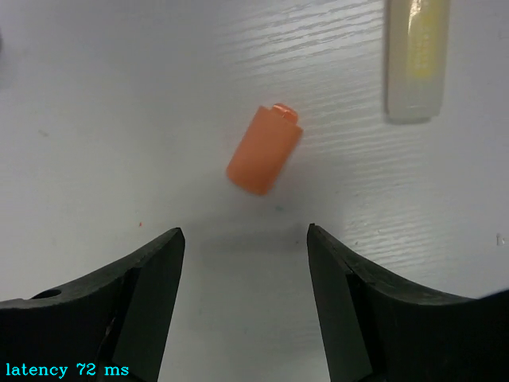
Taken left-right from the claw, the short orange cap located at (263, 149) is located 1 cm right.
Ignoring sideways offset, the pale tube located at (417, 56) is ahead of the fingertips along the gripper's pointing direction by 6 cm.
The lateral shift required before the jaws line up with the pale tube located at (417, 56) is 8 cm right.
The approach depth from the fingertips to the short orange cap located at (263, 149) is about 3 cm.
